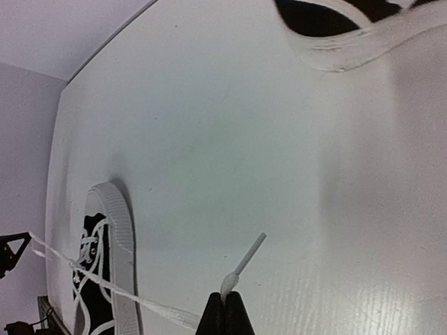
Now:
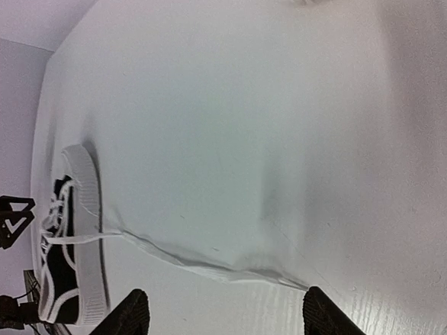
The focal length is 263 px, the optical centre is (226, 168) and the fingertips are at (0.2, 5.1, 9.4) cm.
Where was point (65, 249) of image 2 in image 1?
[101, 284]
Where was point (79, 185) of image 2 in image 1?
[114, 223]
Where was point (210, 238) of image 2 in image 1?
[253, 275]
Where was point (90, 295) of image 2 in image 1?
[125, 326]
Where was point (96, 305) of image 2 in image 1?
out of view
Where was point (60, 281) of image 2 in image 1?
[96, 314]
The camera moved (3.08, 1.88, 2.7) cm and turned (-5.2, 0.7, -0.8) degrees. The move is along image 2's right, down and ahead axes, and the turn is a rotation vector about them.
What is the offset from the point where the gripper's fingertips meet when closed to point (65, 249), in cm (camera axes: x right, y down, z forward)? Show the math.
In image 1: (101, 284)
Lens distortion: too large to triangulate
Depth by eye ≈ 25.9 cm
Right of the camera ≈ -18.9 cm
Down from the camera ≈ 9.5 cm
Offset = (right, down, depth) - fingertips = (-18.9, 9.5, 25.9) - (0.2, 5.1, 9.4) = (-19.1, 4.4, 16.5) cm
Would the fingertips close on that exact spot? no
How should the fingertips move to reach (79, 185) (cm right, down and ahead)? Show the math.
In image 1: (114, 223)
Lens distortion: too large to triangulate
Depth by eye ≈ 28.4 cm
Right of the camera ≈ -17.7 cm
Down from the camera ≈ 2.1 cm
Offset = (right, down, depth) - fingertips = (-17.7, 2.1, 28.4) - (0.2, 5.1, 9.4) = (-17.9, -3.0, 19.0) cm
Would the fingertips close on that exact spot? no
